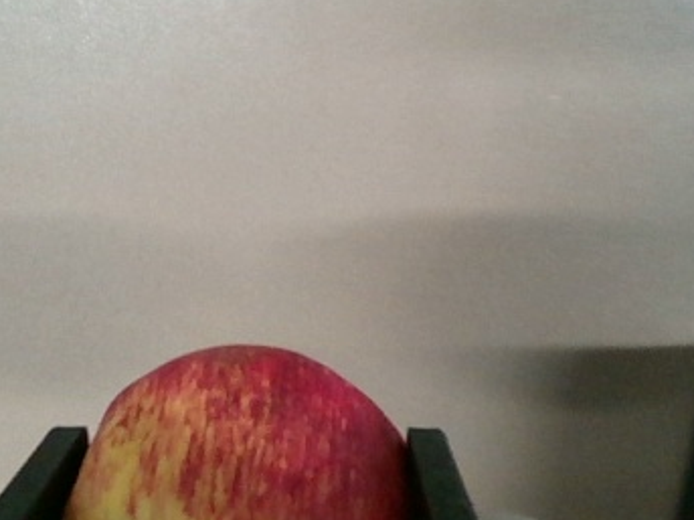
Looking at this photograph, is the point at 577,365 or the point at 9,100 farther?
the point at 577,365

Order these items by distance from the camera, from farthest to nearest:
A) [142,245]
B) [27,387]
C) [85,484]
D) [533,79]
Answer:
[27,387]
[142,245]
[533,79]
[85,484]

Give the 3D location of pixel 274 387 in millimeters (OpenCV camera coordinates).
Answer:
(-13, 23, 143)

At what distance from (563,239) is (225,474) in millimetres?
197

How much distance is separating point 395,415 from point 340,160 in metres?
0.104

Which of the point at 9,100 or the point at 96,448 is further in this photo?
the point at 9,100

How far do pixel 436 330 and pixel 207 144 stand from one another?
110mm

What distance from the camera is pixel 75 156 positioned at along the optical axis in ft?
0.923

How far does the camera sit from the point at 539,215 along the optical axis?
0.943 ft

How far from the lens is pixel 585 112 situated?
27.5 cm

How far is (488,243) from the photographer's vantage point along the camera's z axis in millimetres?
291

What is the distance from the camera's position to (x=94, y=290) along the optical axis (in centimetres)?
29.9

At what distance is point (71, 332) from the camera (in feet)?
1.000

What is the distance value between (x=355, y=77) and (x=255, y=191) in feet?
0.179

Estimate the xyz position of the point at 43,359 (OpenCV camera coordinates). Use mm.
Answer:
(-121, 39, 309)

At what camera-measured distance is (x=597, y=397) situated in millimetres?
311

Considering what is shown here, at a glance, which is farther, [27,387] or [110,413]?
[27,387]

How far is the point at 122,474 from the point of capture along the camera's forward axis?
0.416 ft

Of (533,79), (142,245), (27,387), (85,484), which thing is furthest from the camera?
(27,387)

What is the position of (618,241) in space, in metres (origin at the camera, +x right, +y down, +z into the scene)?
(0.097, -0.007, 0.290)

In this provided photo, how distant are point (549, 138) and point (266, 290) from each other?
11.7 centimetres

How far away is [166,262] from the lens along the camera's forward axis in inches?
11.59
